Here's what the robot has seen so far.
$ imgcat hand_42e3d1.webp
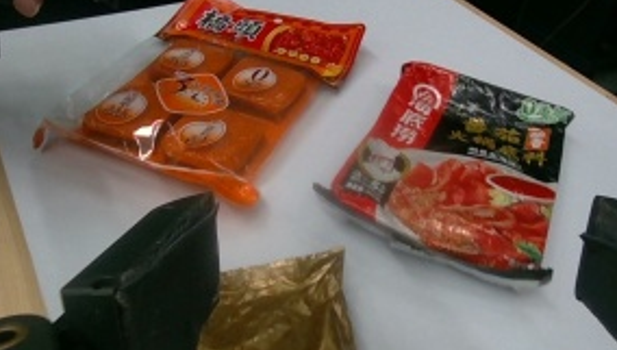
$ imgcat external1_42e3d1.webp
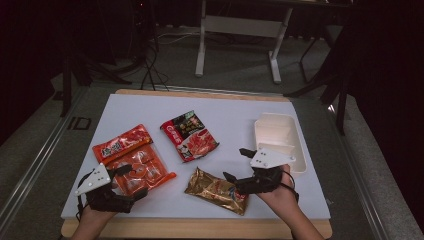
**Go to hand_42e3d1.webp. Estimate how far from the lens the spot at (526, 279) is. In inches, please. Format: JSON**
{"answer_in": 10.2}

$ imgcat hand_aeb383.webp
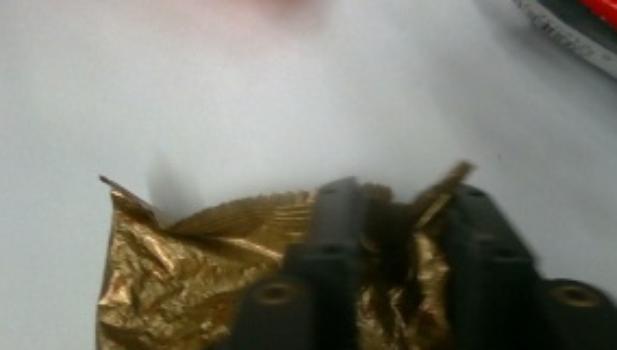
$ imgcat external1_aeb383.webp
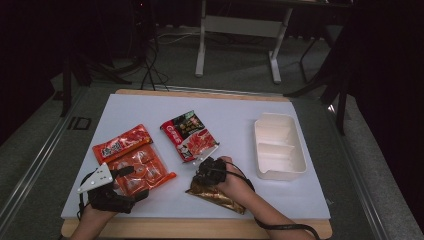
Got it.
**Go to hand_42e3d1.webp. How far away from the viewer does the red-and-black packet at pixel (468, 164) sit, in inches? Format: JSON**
{"answer_in": 13.1}

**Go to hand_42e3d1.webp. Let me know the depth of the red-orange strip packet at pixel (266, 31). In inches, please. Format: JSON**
{"answer_in": 18.8}

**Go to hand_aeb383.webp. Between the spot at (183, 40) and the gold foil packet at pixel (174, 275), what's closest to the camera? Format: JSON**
{"answer": "gold foil packet at pixel (174, 275)"}

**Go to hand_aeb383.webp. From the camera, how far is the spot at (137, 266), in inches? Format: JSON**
{"answer_in": 3.7}

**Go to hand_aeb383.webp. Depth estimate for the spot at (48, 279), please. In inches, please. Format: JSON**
{"answer_in": 4.7}

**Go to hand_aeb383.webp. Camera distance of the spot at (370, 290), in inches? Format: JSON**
{"answer_in": 3.4}

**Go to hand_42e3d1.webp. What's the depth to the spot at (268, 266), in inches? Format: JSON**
{"answer_in": 10.6}

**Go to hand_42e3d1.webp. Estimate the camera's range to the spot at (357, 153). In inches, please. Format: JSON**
{"answer_in": 12.8}

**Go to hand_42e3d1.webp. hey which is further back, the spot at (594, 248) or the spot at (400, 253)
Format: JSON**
{"answer": "spot at (400, 253)"}

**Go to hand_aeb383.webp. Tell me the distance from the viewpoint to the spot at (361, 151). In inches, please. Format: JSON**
{"answer_in": 4.7}

